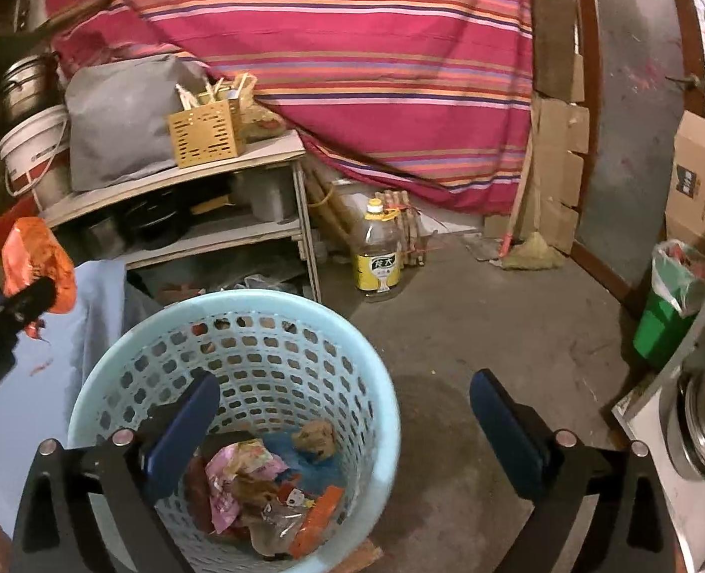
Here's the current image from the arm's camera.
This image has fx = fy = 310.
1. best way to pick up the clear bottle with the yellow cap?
Grip it around the neck, keep it upright
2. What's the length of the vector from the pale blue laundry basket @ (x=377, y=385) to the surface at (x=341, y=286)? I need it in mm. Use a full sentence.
The pale blue laundry basket @ (x=377, y=385) and the surface at (x=341, y=286) sit about 936 mm from each other.
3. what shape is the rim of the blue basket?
Round
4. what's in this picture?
A cluttered room with a concrete floor, where a pale blue plastic basket holding crumpled wrappers sits in front of a low shelf and a striped cloth, with dark gripper fingers in the foreground.
